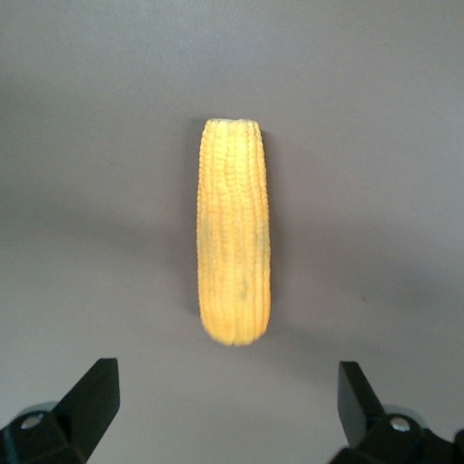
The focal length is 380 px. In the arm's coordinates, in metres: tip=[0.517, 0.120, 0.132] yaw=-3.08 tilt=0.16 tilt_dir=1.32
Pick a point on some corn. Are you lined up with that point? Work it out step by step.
Corn: pixel (233, 251)
Where the gripper would land: (244, 291)
Offset right in the image: about -0.007 m
Offset up in the image: about 0.028 m
Image right, in the arm's axes = (cos(yaw), sin(yaw)) = (cos(-3.08), sin(-3.08)) = (-0.998, -0.062)
Image up, in the arm's axes = (-sin(yaw), cos(yaw)) = (0.062, -0.998)
Move = offset right * image right + offset up * image up = -0.007 * (-0.998, -0.062) + 0.028 * (0.062, -0.998) = (0.009, -0.028) m
New position = tip + move = (0.517, 0.120) + (0.009, -0.028) = (0.526, 0.092) m
Length of the move = sqrt(0.009^2 + (-0.028)^2) = 0.029 m
Lined up (within 0.02 m)? 0.029 >= 0.02, so no
